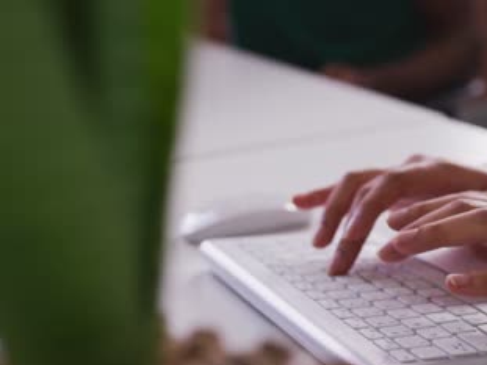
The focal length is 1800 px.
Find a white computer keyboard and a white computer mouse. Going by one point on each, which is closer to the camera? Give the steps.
White computer keyboard: at (384, 306), depth ≈ 121.0 cm
White computer mouse: at (243, 218), depth ≈ 142.6 cm
Comparison: 121.0 < 142.6
Answer: white computer keyboard
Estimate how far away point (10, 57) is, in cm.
78.5
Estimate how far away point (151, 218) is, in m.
0.842
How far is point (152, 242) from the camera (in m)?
0.847
